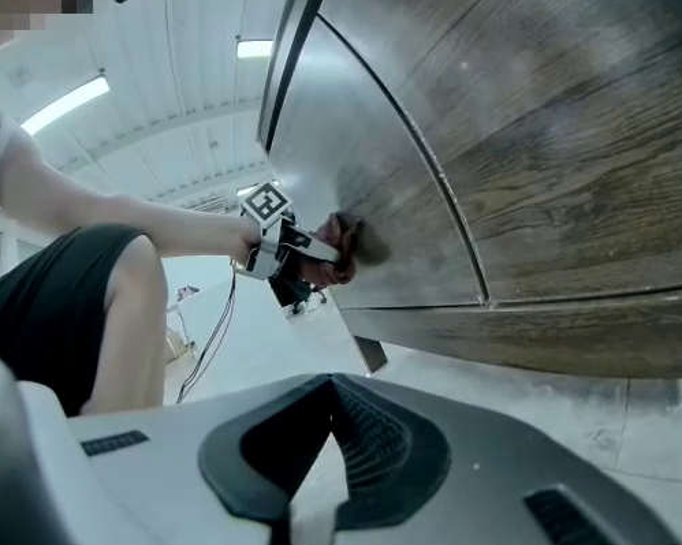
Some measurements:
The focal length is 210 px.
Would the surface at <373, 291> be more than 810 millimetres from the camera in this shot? no
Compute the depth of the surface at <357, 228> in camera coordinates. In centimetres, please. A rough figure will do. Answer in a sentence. The range from the camera to the surface at <357, 228> is 34 centimetres.
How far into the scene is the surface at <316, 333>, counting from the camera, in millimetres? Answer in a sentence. The distance between the lens and the surface at <316, 333> is 1180 millimetres.
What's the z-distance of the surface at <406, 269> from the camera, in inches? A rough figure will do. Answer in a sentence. The camera is separated from the surface at <406, 269> by 11 inches.
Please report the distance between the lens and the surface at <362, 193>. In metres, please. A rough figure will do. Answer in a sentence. The surface at <362, 193> is at a depth of 0.29 metres.
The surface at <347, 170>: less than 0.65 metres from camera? yes
